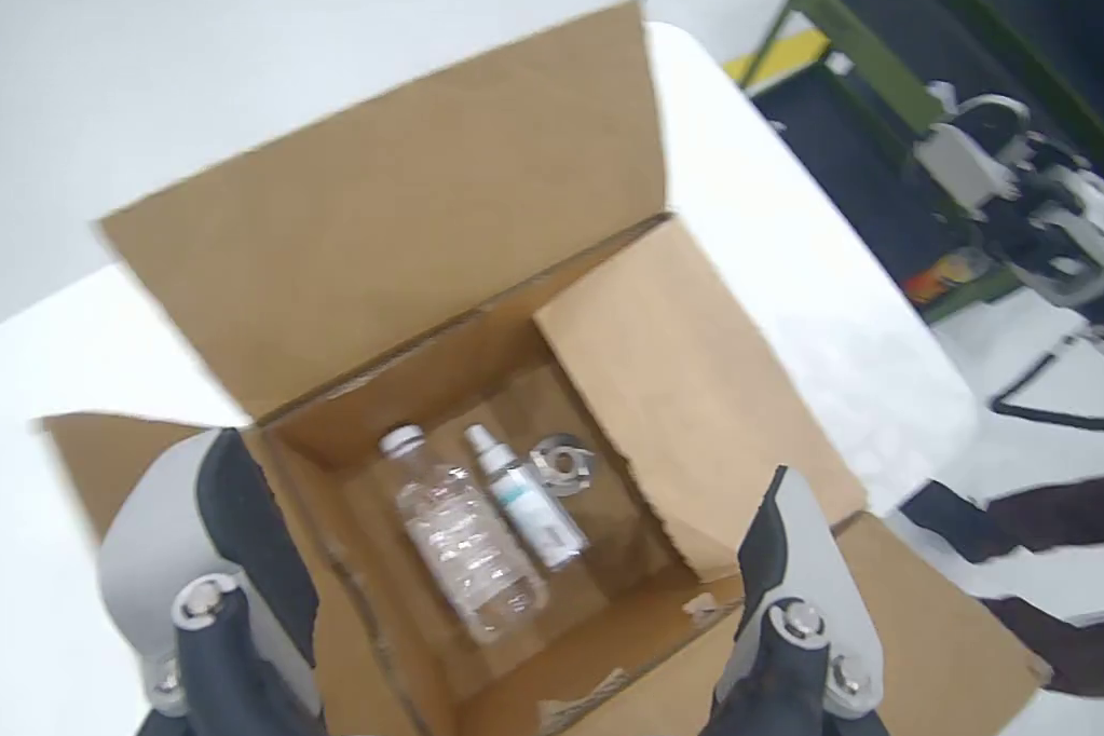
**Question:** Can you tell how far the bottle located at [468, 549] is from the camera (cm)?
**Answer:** 40.2 cm

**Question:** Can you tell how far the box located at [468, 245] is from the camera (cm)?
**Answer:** 29.3 cm

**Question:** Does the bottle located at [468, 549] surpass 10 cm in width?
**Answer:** nope

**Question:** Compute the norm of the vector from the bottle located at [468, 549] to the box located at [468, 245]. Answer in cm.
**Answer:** 22.4 cm

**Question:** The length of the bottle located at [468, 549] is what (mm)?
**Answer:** 185 mm

